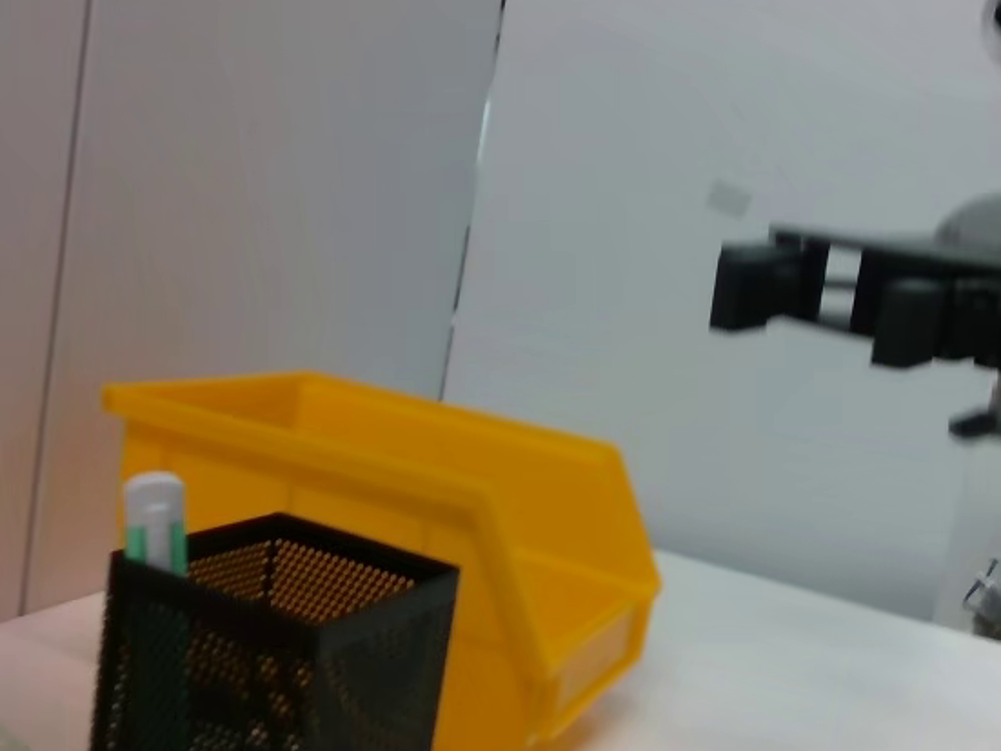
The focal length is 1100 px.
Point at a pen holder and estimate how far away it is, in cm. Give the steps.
Pixel: (267, 682)
Edges: (101, 664), (439, 701)
Size in the image = sqrt((439 - 101)^2 + (701 - 664)^2) = 340 px
True size: about 9.6 cm
Depth = focal length * true size / size in the image = 1100 * 9.6 / 340 = 31.1 cm
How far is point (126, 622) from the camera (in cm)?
30.3
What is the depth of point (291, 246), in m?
0.658
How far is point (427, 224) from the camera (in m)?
0.813
